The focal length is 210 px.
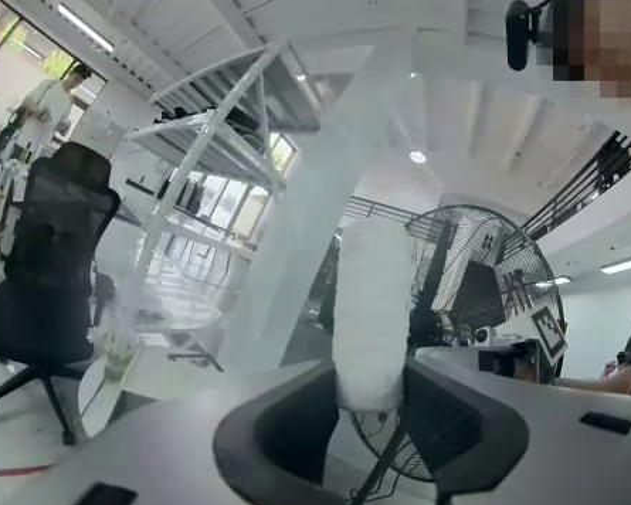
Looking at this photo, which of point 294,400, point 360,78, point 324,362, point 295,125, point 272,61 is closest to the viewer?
point 294,400

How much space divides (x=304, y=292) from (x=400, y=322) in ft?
3.268

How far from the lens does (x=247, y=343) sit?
36.94 inches

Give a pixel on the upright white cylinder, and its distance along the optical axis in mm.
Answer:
(375, 298), 95 mm

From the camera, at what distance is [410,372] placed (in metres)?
0.087

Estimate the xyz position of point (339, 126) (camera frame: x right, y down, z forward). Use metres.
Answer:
(0.100, -0.638, 0.994)

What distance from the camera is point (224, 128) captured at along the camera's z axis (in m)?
0.762

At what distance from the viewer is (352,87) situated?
1.037 m

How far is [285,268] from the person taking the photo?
0.925 metres

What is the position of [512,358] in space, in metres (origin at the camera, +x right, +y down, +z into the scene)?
(0.189, 0.109, 0.143)

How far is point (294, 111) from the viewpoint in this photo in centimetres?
117.5

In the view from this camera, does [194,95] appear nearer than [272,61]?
No

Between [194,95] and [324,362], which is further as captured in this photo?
[194,95]

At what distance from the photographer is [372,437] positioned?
0.534 m

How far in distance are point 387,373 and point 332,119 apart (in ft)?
3.946

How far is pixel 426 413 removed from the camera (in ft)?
0.243

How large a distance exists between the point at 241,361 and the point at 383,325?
103.1 centimetres

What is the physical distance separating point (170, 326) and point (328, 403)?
40.56 inches
